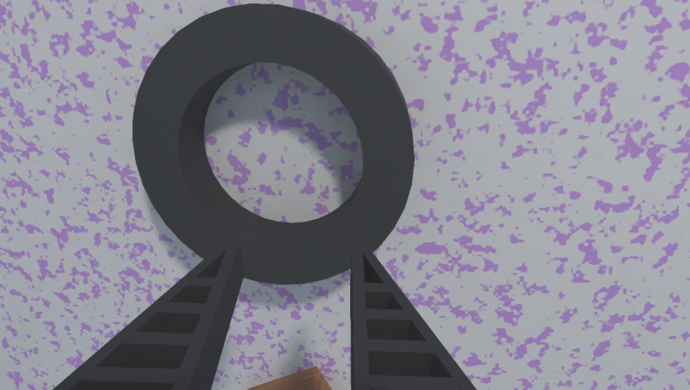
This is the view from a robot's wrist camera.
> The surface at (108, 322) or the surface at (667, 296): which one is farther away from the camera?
surface at (108, 322)
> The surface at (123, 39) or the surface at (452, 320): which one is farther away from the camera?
surface at (452, 320)
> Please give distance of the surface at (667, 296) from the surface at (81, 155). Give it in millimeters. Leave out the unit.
286
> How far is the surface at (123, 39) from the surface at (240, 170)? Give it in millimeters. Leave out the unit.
75
